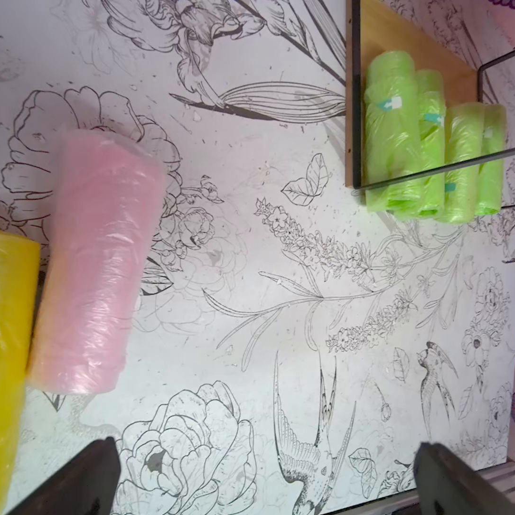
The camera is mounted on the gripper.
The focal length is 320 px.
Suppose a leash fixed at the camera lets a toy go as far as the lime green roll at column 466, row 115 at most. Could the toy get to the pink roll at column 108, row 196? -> yes
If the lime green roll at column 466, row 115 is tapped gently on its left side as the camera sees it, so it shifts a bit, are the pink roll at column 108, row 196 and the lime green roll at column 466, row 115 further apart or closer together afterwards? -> further apart
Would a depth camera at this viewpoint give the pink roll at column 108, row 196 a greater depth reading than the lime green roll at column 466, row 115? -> no
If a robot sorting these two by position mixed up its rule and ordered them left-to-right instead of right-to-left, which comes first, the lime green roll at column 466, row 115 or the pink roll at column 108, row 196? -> the pink roll
